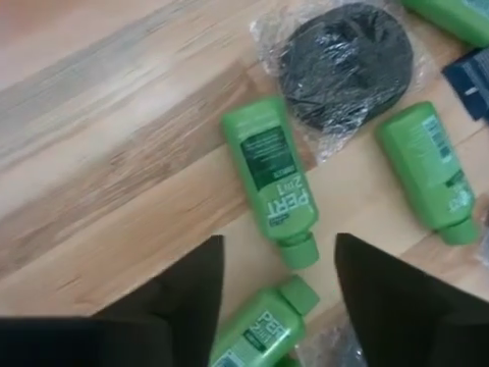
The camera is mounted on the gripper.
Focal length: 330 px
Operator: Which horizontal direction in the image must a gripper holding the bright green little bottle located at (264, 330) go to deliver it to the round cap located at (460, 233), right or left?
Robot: Right.
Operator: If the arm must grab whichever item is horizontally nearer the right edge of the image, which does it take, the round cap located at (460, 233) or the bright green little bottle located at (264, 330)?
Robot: The round cap.
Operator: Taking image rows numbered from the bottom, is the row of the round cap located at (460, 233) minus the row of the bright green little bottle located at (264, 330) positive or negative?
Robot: Positive.
